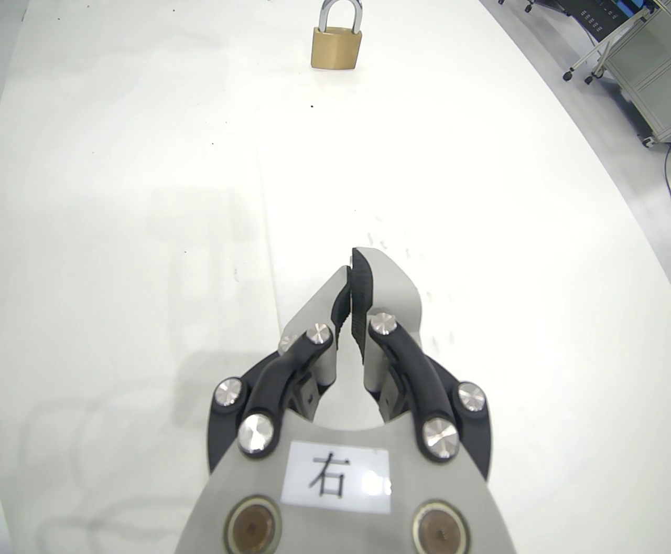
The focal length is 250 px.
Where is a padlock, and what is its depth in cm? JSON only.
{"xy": [336, 46], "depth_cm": 22.8}
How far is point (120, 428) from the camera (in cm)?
12.5
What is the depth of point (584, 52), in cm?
232.8
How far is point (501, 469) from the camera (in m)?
0.152
